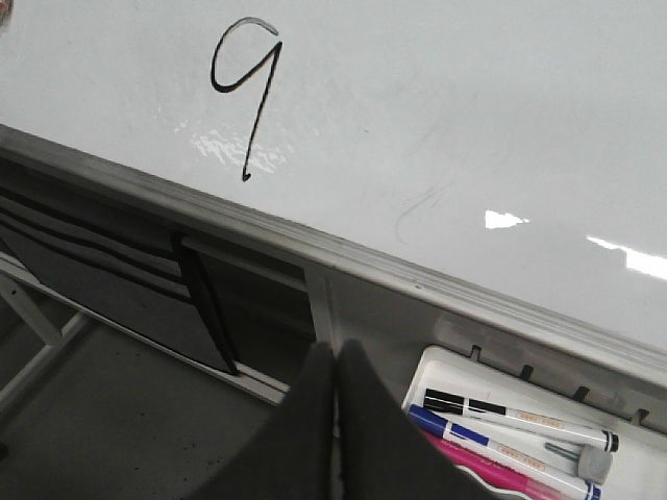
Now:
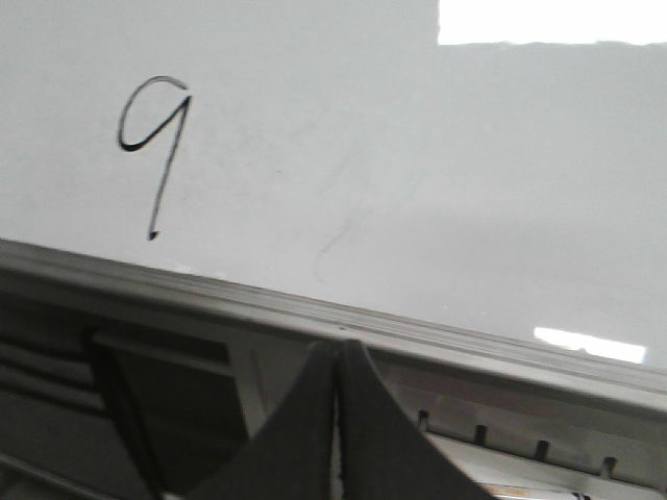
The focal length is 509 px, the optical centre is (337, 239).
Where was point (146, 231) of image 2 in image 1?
[240, 172]
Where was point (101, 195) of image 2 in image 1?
[197, 131]
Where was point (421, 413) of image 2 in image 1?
[474, 346]
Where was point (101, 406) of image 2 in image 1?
[186, 295]
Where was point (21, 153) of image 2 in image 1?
[120, 80]
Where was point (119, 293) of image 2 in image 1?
[215, 226]
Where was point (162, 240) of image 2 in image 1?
[254, 182]
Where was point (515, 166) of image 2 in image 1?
[609, 156]
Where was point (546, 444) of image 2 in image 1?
[586, 389]
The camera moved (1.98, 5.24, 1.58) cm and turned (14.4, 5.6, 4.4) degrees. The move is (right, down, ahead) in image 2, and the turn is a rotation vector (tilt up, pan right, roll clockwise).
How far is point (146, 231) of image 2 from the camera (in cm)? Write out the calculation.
In image 1: (240, 172)
Lens distortion: small
With the camera's turn undone = (240, 172) rotated by (-14.4, -5.6, -4.4) degrees = (187, 310)
Disparity in y = 310 - 231 = 79 px
Pixels from centre = 310 - 239 = 71 px
Depth = (focal length × move down - pixels from centre × move ahead) / disparity = (509 × 5.24 - 71 × 1.58) / 79 = (2667.16 - 112.18) / 79 = 2554.98 / 79 = 32.3 cm
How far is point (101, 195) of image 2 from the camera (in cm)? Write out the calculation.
In image 1: (197, 131)
Lens distortion: small
With the camera's turn undone = (197, 131) rotated by (-14.4, -5.6, -4.4) degrees = (142, 272)
Disparity in y = 272 - 195 = 77 px
Pixels from centre = 272 - 239 = 33 px
Depth = (focal length × move down - pixels from centre × move ahead) / disparity = (509 × 5.24 - 33 × 1.58) / 77 = (2667.16 - 52.14) / 77 = 2615.02 / 77 = 34.0 cm
